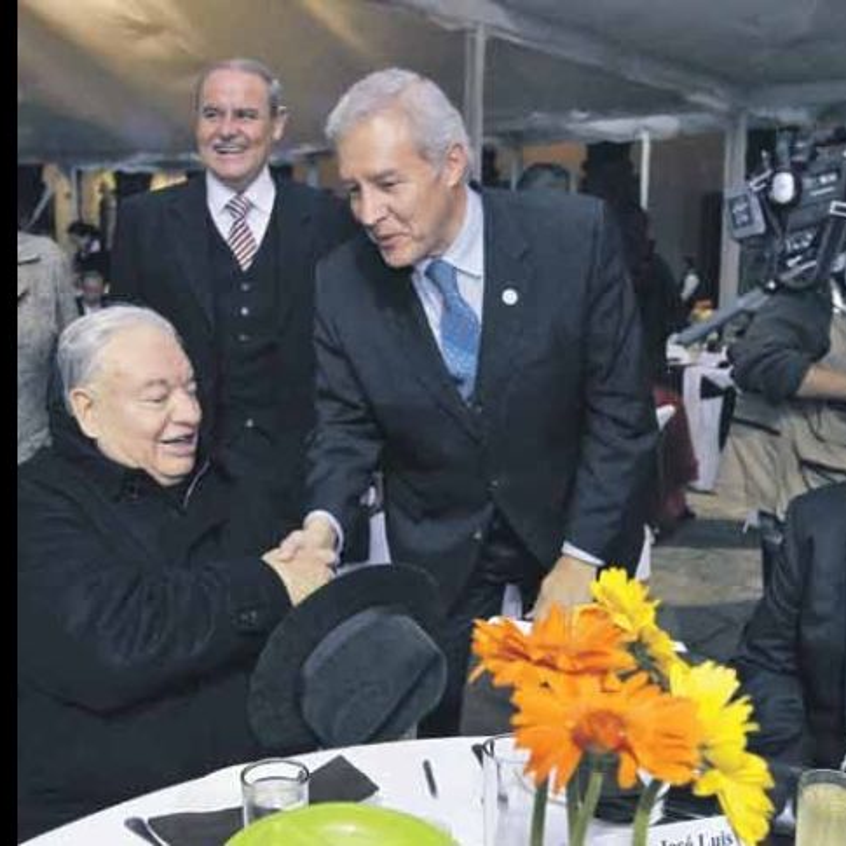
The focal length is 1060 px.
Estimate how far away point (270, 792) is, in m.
1.045
